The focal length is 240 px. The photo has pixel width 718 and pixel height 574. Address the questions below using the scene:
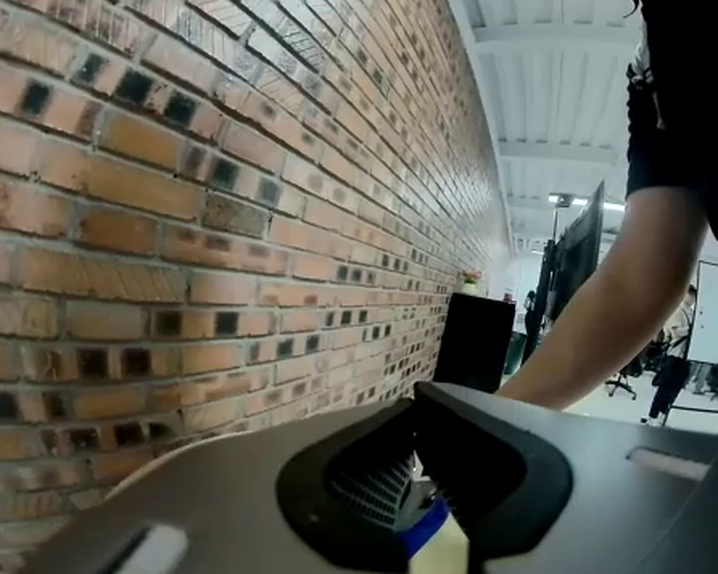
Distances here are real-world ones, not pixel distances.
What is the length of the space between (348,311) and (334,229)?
23.9cm

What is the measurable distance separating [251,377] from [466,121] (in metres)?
1.63

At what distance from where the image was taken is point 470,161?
1.39 metres

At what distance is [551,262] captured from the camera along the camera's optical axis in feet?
4.25

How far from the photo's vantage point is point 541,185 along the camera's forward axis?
10.022 ft

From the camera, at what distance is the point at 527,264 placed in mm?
4721

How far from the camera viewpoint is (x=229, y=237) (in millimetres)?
398

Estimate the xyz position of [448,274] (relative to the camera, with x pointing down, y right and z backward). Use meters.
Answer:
(-0.075, 0.540, -1.402)

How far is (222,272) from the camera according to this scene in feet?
1.32

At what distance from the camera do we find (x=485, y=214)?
2.08 m

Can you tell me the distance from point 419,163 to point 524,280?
5.31 m

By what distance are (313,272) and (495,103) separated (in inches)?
106.19

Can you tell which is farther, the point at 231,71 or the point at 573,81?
the point at 573,81

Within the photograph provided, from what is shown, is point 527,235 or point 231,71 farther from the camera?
point 527,235

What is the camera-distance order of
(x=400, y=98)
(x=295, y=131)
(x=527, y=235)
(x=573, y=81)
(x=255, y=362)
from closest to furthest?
(x=295, y=131) → (x=255, y=362) → (x=400, y=98) → (x=573, y=81) → (x=527, y=235)

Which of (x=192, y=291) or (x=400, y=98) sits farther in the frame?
(x=400, y=98)

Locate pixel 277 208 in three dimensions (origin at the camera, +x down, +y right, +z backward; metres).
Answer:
(-0.148, -0.159, -0.457)

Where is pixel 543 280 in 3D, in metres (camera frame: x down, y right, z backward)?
(-0.026, 1.235, -1.341)

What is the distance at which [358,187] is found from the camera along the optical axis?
616mm

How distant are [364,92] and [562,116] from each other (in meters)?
2.65

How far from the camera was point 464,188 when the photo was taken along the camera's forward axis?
1.37 m

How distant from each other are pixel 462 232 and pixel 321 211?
1.27 meters

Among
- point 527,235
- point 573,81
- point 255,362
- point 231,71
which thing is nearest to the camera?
point 231,71
